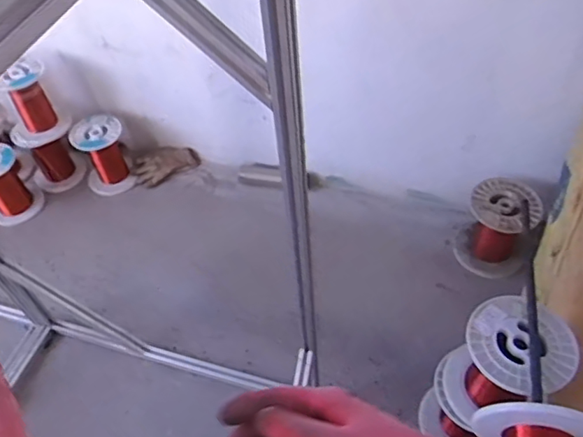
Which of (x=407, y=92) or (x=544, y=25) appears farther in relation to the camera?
(x=407, y=92)

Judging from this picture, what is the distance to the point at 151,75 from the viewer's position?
5.637 feet

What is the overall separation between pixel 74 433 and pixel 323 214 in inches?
36.58

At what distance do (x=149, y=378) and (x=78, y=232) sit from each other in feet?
2.228

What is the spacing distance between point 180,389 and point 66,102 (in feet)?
3.506

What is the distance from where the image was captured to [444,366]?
1.201 metres

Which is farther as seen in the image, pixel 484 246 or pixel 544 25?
pixel 484 246

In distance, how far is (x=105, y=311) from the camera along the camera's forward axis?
5.411 feet

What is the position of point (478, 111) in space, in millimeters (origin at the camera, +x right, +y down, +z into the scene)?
(519, -298, 1508)

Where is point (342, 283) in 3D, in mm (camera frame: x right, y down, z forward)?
(158, 199, 1668)

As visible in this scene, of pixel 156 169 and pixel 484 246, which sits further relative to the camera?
pixel 156 169

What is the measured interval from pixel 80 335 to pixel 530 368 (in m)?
1.153

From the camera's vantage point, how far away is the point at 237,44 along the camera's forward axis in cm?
62.7

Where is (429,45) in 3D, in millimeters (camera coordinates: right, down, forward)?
(359, -452, 1415)

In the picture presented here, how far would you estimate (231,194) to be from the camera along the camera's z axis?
6.057 feet

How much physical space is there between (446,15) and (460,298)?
771 millimetres

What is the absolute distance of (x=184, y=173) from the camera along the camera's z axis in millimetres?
1906

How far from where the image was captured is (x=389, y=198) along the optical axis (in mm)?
1759

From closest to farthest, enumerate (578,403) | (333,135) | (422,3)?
(578,403), (422,3), (333,135)

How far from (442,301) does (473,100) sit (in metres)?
0.576

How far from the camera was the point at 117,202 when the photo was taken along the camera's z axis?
1.892 metres

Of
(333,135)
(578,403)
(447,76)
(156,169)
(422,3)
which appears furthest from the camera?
(156,169)

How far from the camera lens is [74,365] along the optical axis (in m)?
1.509
